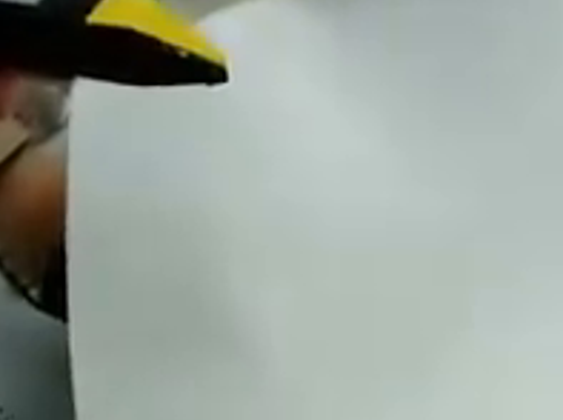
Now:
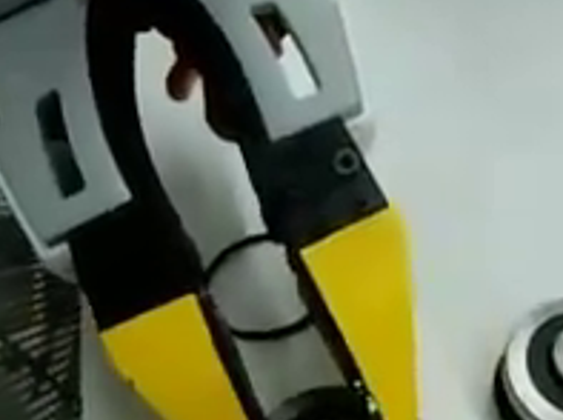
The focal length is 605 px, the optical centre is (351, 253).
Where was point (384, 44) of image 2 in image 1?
[381, 151]
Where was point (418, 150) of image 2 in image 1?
[453, 318]
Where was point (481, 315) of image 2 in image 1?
out of view
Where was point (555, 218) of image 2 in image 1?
out of view
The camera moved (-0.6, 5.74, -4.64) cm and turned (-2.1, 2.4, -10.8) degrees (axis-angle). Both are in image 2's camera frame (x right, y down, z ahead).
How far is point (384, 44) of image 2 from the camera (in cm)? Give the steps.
In image 1: (381, 151)
Lens distortion: too large to triangulate
Depth ≈ 29.7 cm
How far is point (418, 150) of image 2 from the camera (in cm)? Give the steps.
In image 1: (453, 318)
Lens distortion: small
With the camera's turn undone = (453, 318) rotated by (2.1, -2.4, 10.8) degrees = (415, 311)
Parallax in y = 311 - 150 = 161 px
Pixels from centre = 311 - 253 = 58 px
Depth = (focal length * move down - pixels from centre * move ahead) / parallax = (605 * 5.74 - 58 * (-4.64)) / 161 = (3472.7 - (-269.12)) / 161 = 3741.82 / 161 = 23.2 cm
